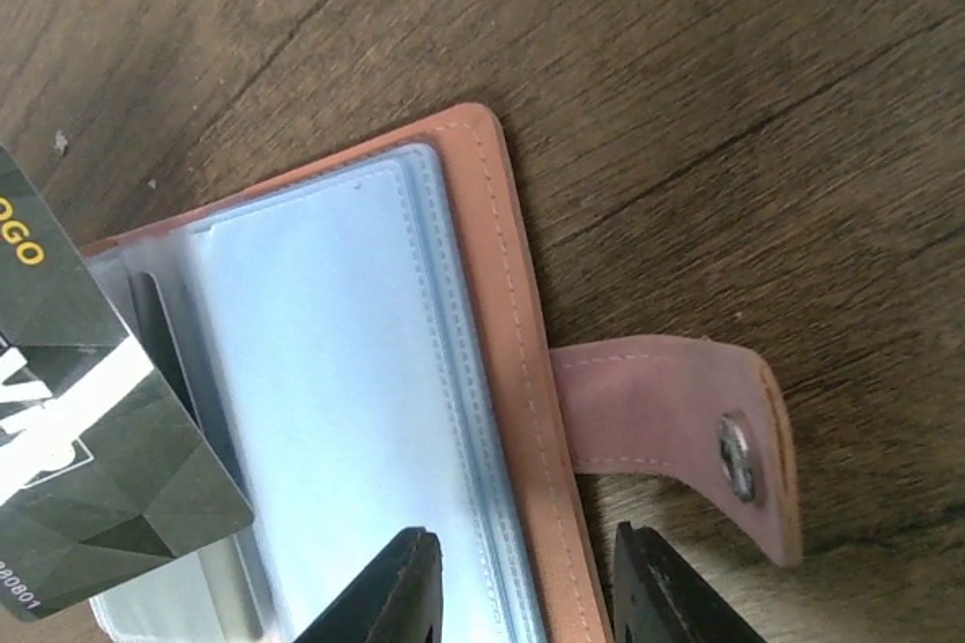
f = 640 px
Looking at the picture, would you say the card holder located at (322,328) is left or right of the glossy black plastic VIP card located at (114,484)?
Right.
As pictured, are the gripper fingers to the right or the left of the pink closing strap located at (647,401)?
Left.
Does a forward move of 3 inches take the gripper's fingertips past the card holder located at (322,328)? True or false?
True.
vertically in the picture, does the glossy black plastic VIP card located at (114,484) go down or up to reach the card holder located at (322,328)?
Up.
